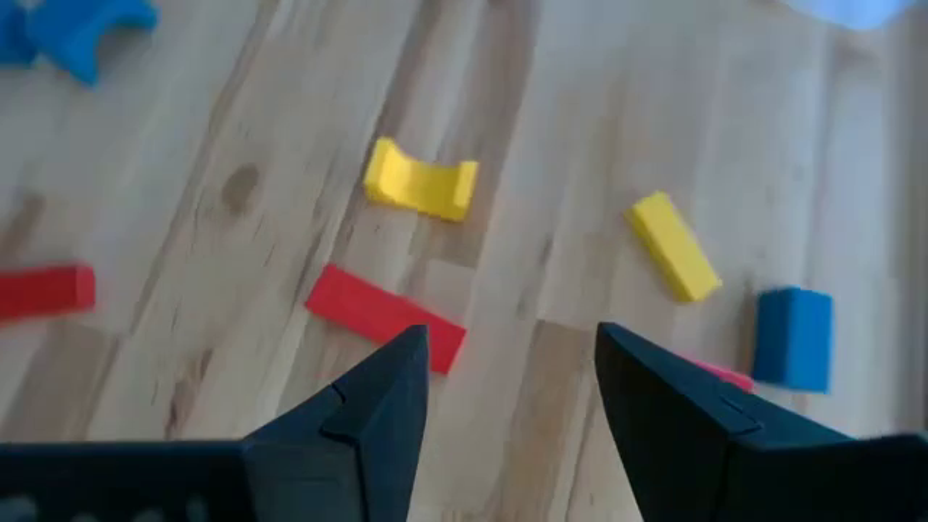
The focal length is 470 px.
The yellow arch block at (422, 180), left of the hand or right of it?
Hmm, left.
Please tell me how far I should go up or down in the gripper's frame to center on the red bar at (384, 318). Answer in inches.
Shift 2.7 in down.
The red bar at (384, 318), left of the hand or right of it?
Hmm, left.
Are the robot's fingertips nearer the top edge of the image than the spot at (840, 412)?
Yes.
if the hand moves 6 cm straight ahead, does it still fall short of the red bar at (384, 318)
yes
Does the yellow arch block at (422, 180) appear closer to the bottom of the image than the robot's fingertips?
No.
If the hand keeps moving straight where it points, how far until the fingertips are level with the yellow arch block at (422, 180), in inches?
7.8 in or so.
